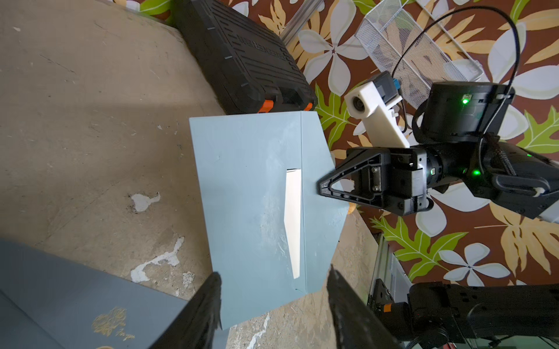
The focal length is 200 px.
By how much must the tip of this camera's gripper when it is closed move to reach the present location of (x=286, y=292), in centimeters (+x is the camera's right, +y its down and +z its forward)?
(1.0, 8.1, 13.2)

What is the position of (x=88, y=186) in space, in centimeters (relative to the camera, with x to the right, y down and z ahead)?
(-19.4, 1.5, 20.0)

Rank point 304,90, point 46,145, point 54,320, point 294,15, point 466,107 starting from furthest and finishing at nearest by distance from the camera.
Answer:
point 294,15 → point 304,90 → point 466,107 → point 46,145 → point 54,320

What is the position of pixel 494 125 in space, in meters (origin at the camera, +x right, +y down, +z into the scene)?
(0.248, -0.049, 0.223)

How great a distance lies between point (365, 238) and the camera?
0.596 m

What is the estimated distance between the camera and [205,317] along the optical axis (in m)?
0.074

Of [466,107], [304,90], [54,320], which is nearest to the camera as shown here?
[54,320]

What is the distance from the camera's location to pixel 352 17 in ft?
1.983

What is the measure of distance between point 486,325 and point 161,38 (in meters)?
0.733

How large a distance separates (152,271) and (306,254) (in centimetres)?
16.8

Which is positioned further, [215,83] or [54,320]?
[215,83]

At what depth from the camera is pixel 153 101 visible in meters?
0.301

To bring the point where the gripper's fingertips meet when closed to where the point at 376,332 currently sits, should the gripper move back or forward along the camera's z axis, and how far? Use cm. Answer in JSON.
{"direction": "back", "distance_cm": 3.5}

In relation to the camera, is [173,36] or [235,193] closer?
[235,193]

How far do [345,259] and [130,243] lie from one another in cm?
43.1

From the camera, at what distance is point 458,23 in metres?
0.481

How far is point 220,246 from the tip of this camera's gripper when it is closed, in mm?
105

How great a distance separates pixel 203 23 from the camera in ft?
1.238

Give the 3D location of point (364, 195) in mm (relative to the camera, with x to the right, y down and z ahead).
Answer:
(105, 27, 236)

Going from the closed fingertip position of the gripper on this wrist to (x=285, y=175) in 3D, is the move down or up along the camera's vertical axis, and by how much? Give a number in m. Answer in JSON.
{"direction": "up", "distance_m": 0.046}

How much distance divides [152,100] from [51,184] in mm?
165

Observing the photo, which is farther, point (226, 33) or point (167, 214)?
point (226, 33)

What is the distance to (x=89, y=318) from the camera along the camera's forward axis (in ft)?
0.530

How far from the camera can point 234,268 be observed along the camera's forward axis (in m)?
0.194

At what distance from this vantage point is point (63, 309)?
155 mm

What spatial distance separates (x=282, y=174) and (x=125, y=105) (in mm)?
238

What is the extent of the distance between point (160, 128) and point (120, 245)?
158mm
